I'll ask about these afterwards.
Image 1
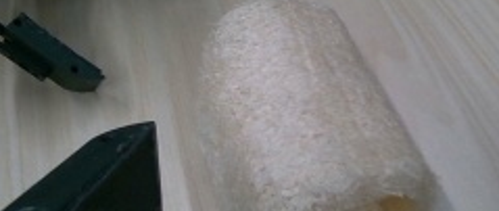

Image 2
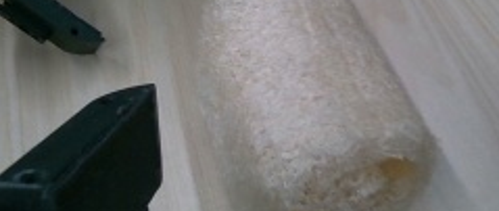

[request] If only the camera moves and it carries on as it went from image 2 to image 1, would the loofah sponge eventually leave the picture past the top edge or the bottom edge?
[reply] the bottom edge
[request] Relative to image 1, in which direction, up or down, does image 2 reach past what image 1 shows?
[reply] down
